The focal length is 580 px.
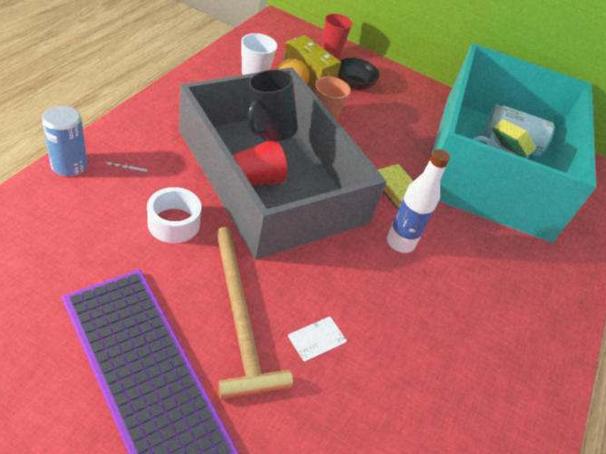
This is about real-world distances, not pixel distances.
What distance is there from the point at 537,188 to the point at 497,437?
50.2 cm

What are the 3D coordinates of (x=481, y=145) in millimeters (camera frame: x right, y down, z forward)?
(349, -160, 1126)

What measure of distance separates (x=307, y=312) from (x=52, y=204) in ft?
1.655

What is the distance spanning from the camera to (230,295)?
0.975 meters

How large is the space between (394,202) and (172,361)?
573 millimetres

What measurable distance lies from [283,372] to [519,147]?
0.693 m

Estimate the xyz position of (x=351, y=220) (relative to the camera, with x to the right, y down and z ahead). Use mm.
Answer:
(94, -13, 1123)

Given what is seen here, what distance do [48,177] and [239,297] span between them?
0.453m

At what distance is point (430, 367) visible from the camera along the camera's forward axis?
97.0 cm

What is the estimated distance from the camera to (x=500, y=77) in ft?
4.672

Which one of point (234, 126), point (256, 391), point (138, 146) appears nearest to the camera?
point (256, 391)

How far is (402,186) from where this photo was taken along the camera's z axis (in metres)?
1.221

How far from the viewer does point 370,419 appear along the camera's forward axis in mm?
890

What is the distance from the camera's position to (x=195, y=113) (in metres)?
1.131

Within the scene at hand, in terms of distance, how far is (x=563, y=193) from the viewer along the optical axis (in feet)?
3.727

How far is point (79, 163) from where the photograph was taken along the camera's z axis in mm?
1099

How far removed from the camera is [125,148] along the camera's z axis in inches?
46.82

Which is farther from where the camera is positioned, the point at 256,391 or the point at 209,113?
the point at 209,113

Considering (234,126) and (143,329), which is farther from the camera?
(234,126)

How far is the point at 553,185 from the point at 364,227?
0.380m

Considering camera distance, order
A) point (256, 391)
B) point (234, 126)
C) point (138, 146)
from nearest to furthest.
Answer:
point (256, 391)
point (138, 146)
point (234, 126)

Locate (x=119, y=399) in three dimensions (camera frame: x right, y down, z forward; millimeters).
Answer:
(-261, 246, 826)
